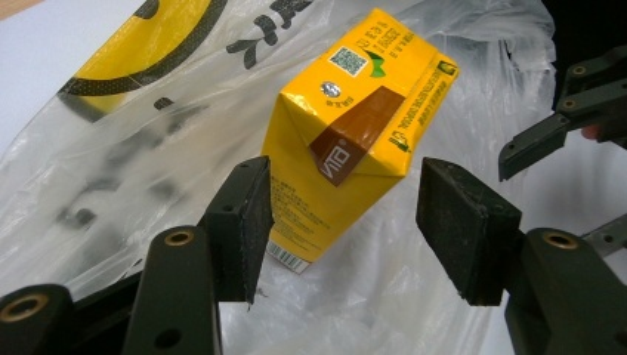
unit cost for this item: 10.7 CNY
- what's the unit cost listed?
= 10.7 CNY
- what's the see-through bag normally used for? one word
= Carrying
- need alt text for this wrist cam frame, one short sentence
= A yellow carton sits on a clear plastic bag between two black gripper fingers.
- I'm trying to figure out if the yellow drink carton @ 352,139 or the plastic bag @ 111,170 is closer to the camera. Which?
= yellow drink carton
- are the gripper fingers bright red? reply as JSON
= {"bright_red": false, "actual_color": "black"}
